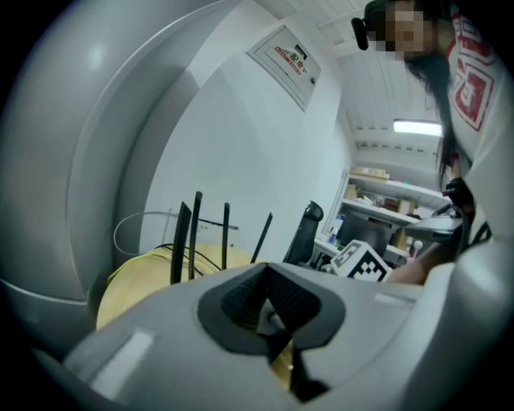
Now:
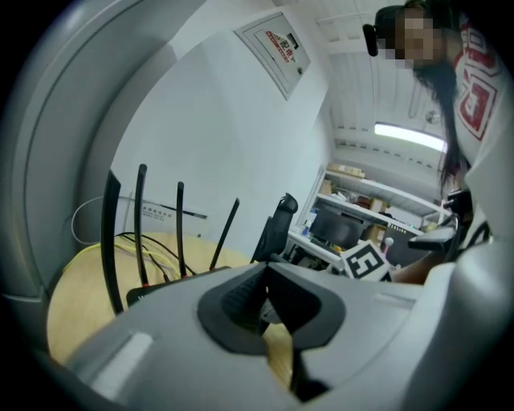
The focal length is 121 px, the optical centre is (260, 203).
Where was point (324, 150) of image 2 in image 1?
[345, 154]
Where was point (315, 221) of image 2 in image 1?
[341, 227]
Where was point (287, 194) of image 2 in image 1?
[311, 202]
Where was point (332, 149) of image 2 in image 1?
[354, 152]
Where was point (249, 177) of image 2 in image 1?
[275, 190]
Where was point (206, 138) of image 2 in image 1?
[235, 157]
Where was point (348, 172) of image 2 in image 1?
[373, 175]
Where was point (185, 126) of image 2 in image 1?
[216, 148]
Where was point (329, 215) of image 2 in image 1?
[356, 221]
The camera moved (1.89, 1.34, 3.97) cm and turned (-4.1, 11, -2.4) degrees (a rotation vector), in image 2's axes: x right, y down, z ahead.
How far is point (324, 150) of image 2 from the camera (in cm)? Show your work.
Match in image 1: (345, 154)
Lens distortion: too large to triangulate
Depth by eye: about 178.6 cm
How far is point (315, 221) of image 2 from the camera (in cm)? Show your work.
Match in image 1: (341, 227)
Lens distortion: too large to triangulate
Depth by eye: about 150.5 cm
